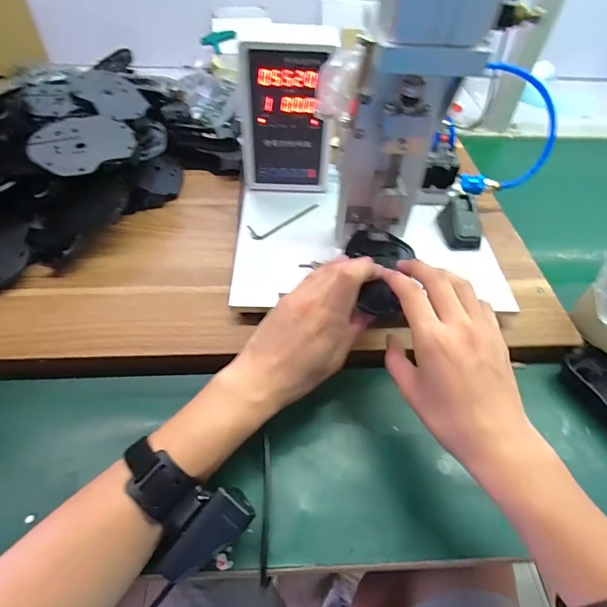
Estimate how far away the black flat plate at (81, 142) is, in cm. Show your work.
Edge pixels: (26, 154), (135, 137)
True size: about 13.0 cm
Size in pixels = sqrt((135 - 26)^2 + (154 - 137)^2) = 110 px
Focal length: about 410 px
Distance from the camera = focal length * true size / size in pixels = 410 * 13.0 / 110 = 48.5 cm
